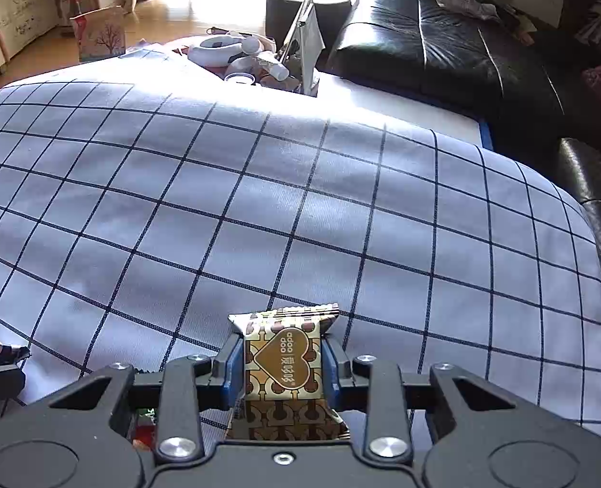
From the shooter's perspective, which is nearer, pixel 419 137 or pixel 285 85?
pixel 419 137

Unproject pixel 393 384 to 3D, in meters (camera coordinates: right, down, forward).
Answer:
(0.022, 0.033, 0.077)

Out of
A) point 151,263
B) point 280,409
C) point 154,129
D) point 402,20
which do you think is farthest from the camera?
point 402,20

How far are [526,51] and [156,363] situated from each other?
5.192 feet

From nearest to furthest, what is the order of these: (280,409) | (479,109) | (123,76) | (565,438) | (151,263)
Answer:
(565,438) < (280,409) < (151,263) < (123,76) < (479,109)

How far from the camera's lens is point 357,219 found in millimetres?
206

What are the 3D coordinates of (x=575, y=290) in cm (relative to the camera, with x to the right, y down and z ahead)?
(19.3, 3.0, 19.4)

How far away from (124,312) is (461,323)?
0.179m

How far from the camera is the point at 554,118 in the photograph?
0.832 meters

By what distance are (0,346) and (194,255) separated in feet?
0.395

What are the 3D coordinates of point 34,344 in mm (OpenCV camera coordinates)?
(-144, 53, 149)

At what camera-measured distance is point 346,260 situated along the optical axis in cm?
19.2

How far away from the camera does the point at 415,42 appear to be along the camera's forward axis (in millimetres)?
949

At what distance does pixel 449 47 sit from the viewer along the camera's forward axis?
96.1 cm

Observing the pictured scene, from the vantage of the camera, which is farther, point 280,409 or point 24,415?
point 280,409

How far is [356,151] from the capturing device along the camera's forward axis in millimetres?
233

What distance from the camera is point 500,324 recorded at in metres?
0.179

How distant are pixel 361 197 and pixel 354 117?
7.5cm

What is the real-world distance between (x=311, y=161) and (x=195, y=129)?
0.273 feet

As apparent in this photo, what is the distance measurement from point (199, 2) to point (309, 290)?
9.031 ft

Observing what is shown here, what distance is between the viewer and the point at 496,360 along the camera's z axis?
0.168 m

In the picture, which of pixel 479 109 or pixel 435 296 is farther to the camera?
pixel 479 109

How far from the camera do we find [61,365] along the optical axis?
14.7 cm
